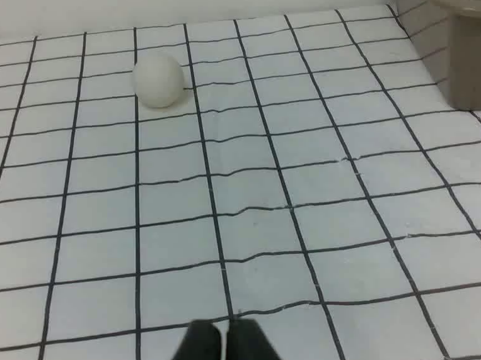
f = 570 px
**Hit the ball from its right side, as seen in the image: would it move toward the picture's middle?**
no

**Would rotating the camera to the left push the ball further from the centre of view?**
no

